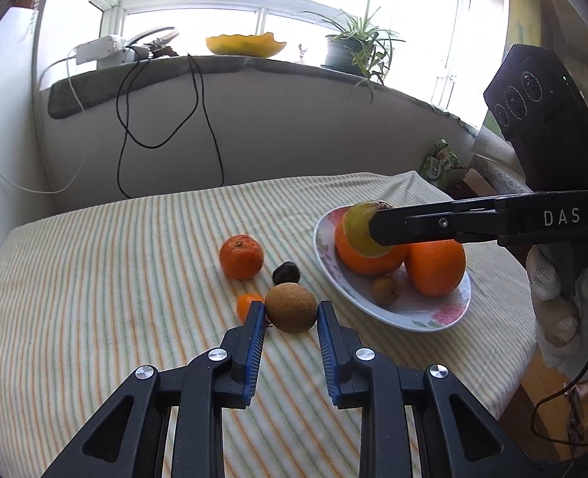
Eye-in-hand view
(1) Can you tell how far the spot at [248, 333] is from the camera?
A: 9.1 centimetres B: 5.3 centimetres
Solution: A: 9.1 centimetres
(2) I'd like the distance from the camera to the spot at [101, 226].
A: 38.9 centimetres B: 23.0 centimetres
Solution: B: 23.0 centimetres
(3) camera to the spot at [120, 313] distance pls
A: 16.0 centimetres B: 3.8 centimetres C: 7.8 centimetres
Solution: A: 16.0 centimetres
(4) Depth of the spot at [362, 251] from the viewer?
A: 7.9 centimetres B: 13.7 centimetres C: 4.5 centimetres D: 23.9 centimetres
Solution: B: 13.7 centimetres
(5) What's the z-distance of the spot at [471, 256] from the camera?
A: 46.7 centimetres B: 30.6 centimetres
Solution: B: 30.6 centimetres
